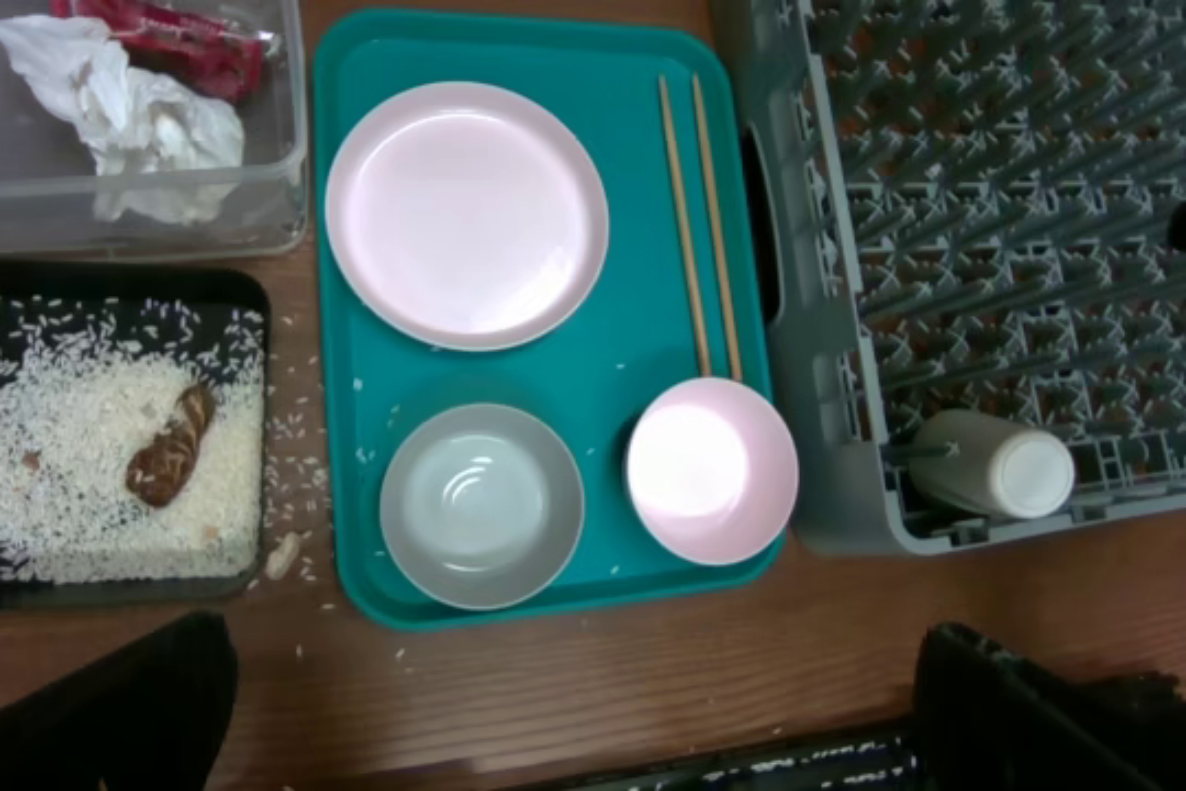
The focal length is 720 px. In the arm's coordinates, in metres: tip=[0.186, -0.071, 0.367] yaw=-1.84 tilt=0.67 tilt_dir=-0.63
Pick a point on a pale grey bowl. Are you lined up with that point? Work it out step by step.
Pale grey bowl: pixel (479, 491)
Going straight down, the gripper lands at: (418, 544)
Offset right in the picture ~ 0.038 m
Offset up in the picture ~ 0.033 m
Picture right, in the arm's axes = (cos(yaw), sin(yaw)) = (cos(-1.84), sin(-1.84)) = (-0.266, -0.964)
Picture up, in the arm's axes = (-sin(yaw), cos(yaw)) = (0.964, -0.266)
Move = offset right * picture right + offset up * picture up = 0.038 * (-0.266, -0.964) + 0.033 * (0.964, -0.266) = (0.022, -0.045) m
Target = tip + move = (0.186, -0.071) + (0.022, -0.045) = (0.208, -0.116) m
Length of the move = sqrt(0.022**2 + (-0.045)**2) = 0.050 m
Lined up (within 0.02 m)? 0.050 >= 0.02, so no
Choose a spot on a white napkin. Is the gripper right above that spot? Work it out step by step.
White napkin: pixel (152, 130)
Going straight down, the gripper lands at: (418, 544)
Offset right in the picture ~ -0.164 m
Offset up in the picture ~ 0.239 m
Picture right, in the arm's axes = (cos(yaw), sin(yaw)) = (cos(-1.84), sin(-1.84)) = (-0.266, -0.964)
Picture up, in the arm's axes = (-sin(yaw), cos(yaw)) = (0.964, -0.266)
Move = offset right * picture right + offset up * picture up = -0.164 * (-0.266, -0.964) + 0.239 * (0.964, -0.266) = (0.274, 0.095) m
Target = tip + move = (0.186, -0.071) + (0.274, 0.095) = (0.460, 0.024) m
Length of the move = sqrt(0.274**2 + 0.095**2) = 0.290 m
Lined up (within 0.02 m)? 0.290 >= 0.02, so no
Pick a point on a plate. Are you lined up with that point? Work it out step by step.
Plate: pixel (466, 190)
Going straight down, the gripper lands at: (418, 544)
Offset right in the picture ~ 0.023 m
Offset up in the picture ~ 0.237 m
Picture right, in the arm's axes = (cos(yaw), sin(yaw)) = (cos(-1.84), sin(-1.84)) = (-0.266, -0.964)
Picture up, in the arm's axes = (-sin(yaw), cos(yaw)) = (0.964, -0.266)
Move = offset right * picture right + offset up * picture up = 0.023 * (-0.266, -0.964) + 0.237 * (0.964, -0.266) = (0.222, -0.085) m
Target = tip + move = (0.186, -0.071) + (0.222, -0.085) = (0.408, -0.156) m
Length of the move = sqrt(0.222**2 + (-0.085)**2) = 0.238 m
Lined up (within 0.02 m)? 0.238 >= 0.02, so no
